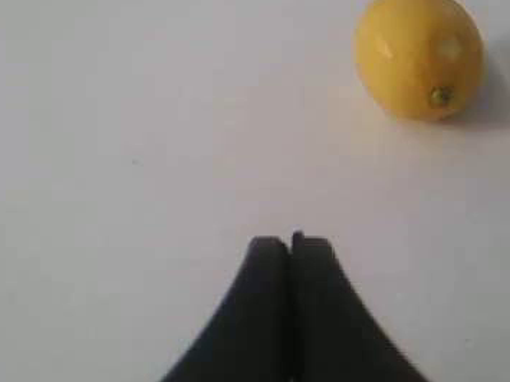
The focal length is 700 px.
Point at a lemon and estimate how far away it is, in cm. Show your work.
Pixel: (417, 39)
Endpoints: (364, 81), (475, 26)
Size in pixels = sqrt((475 - 364)^2 + (81 - 26)^2) = 124 px
Physical size ≈ 5.1 cm
Distance from the camera = focal length * physical size / size in pixels = 700 * 5.1 / 124 = 28.8 cm
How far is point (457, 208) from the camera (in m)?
0.28
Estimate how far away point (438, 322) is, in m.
0.24
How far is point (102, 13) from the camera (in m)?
0.42
